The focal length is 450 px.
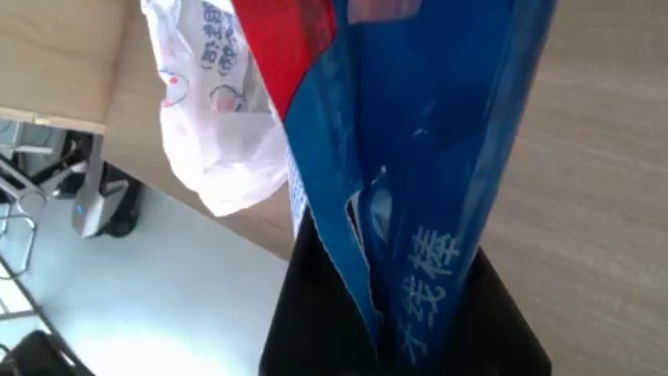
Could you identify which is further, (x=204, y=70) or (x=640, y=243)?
(x=204, y=70)

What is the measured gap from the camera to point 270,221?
563 mm

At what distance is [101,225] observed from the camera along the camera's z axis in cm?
198.0

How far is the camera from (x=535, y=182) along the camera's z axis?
376 millimetres

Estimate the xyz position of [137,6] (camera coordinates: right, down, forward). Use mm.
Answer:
(-361, -336, 820)

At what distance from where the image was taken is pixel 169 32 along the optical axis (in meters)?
0.549

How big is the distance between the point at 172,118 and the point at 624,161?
0.500 metres

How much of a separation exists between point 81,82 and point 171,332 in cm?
133.6

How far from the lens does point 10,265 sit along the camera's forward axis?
9.752 ft

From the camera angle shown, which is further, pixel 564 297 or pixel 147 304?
pixel 147 304

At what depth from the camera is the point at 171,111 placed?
589 millimetres

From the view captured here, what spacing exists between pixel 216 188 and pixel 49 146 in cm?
263.1

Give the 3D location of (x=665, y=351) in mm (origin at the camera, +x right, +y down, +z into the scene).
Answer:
(230, 113, 317)

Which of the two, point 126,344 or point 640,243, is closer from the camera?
point 640,243

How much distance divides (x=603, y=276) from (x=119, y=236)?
2128mm

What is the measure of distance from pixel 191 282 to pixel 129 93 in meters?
1.164

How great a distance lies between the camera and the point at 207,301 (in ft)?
5.773

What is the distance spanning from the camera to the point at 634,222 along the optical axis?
1.092 ft

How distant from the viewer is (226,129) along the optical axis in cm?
58.0

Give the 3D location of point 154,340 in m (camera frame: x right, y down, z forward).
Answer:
(-0.763, 0.648, 1.942)

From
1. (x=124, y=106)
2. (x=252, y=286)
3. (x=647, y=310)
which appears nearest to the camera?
(x=647, y=310)

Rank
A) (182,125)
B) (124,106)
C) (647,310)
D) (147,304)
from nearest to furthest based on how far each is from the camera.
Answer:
(647,310) → (182,125) → (124,106) → (147,304)
